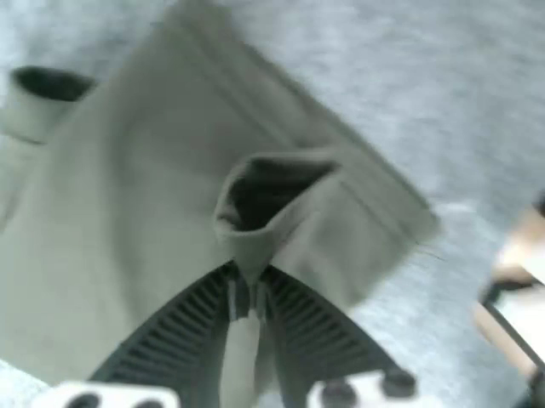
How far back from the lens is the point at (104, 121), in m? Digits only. 0.141
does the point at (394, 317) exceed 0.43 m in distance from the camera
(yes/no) No.
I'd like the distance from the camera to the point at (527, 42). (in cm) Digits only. 15.6
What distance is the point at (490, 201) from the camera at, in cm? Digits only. 17.7
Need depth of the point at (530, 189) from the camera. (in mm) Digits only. 175
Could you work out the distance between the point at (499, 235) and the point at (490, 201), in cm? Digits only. 1.8
